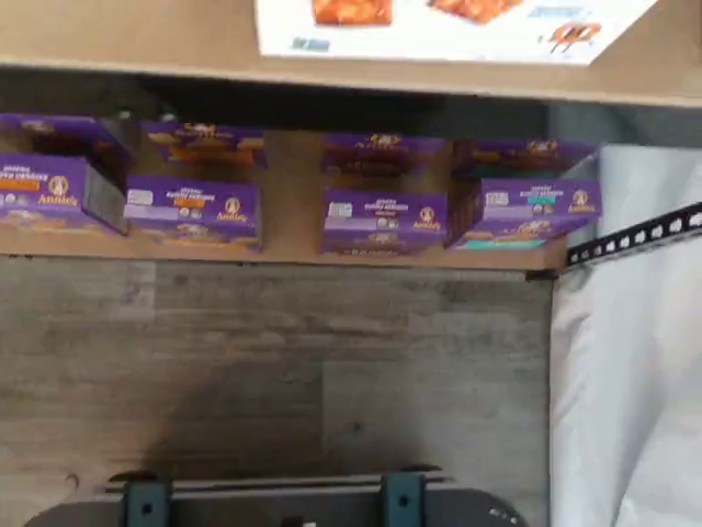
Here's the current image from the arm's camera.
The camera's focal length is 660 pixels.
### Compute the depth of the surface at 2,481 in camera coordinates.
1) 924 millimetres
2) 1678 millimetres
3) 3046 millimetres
1

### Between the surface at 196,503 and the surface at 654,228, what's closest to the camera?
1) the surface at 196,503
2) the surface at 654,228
1

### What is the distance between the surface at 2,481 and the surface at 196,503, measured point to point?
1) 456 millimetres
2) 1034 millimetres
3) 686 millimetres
1

